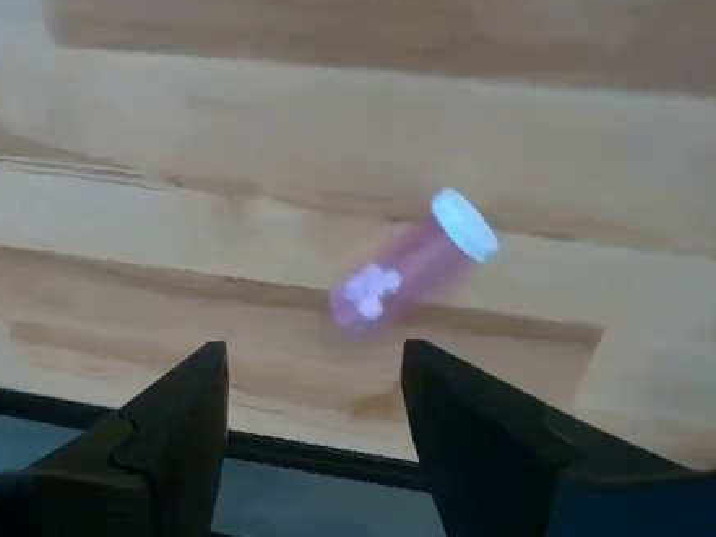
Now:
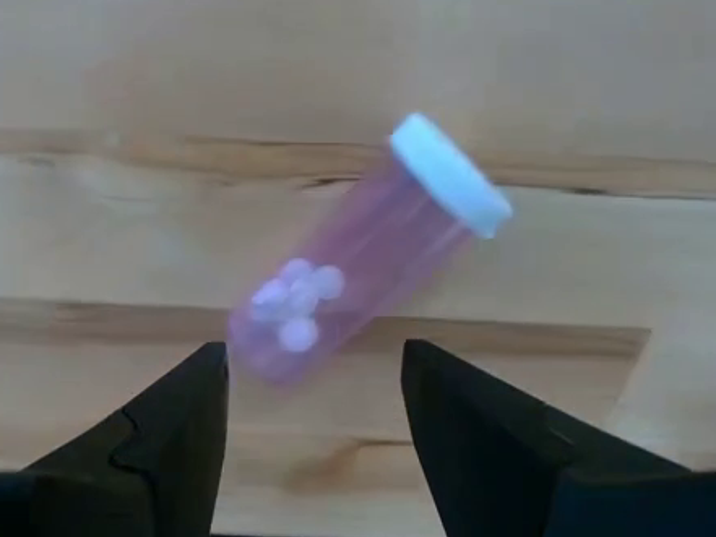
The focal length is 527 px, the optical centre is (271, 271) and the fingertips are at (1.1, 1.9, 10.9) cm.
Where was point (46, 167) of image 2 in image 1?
[233, 201]
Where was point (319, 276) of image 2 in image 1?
[386, 276]
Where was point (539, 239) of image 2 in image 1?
[525, 264]
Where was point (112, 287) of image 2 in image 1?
[261, 271]
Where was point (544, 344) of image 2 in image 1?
[530, 332]
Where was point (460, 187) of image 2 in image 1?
[470, 231]
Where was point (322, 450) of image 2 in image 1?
[380, 389]
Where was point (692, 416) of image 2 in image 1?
[640, 391]
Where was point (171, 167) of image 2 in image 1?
[305, 206]
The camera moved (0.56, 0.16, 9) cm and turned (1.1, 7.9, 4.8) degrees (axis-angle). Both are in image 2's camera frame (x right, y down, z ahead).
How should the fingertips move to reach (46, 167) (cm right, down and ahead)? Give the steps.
In image 1: (233, 201)
Lens distortion: small
Without the rotation = (233, 201) rotated by (-1.1, -7.9, -4.8) degrees = (154, 217)
Parallax in x = 154 − 46 = 108 px
Pixels from centre = 154 − 271 = -117 px
Depth = (focal length × move right − pixels from centre × move ahead) / parallax = (527 × 0.56 − (-117) × 9) / 108 = (295.12 − (-1053)) / 108 = 1348.12 / 108 = 12.5 cm
Right of the camera = (x − centre x) × depth / focal length = (46 − 271) × 12.5 / 527 = -5.3 cm
Down from the camera = (y − centre y) × depth / focal length = (167 − 271) × 12.5 / 527 = -2.5 cm
From the fingertips = (right, down, depth) − fingertips = (-5.3, -2.5, 12.5) − (1.1, 1.9, 10.9) = (-6.4, -4.4, 1.6) cm
If I closed now, would that point be between the fingertips? no
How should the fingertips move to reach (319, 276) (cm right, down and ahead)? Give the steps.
In image 1: (386, 276)
Lens distortion: small
Without the rotation = (386, 276) rotated by (-1.1, -7.9, -4.8) degrees = (312, 279)
Parallax in x = 312 − 319 = -7 px, too small to triangulate
Depth by eye ≈ 13.1 cm
Right of the camera = (x − centre x) × depth / focal length = (319 − 271) × 13.1 / 527 = 1.2 cm
Down from the camera = (y − centre y) × depth / focal length = (276 − 271) × 13.1 / 527 = 0.1 cm
From the fingertips = (right, down, depth) − fingertips = (1.2, 0.1, 13.1) − (1.1, 1.9, 10.9) = (0.1, -1.8, 2.2) cm
If I closed now, would that point be between the fingertips? no
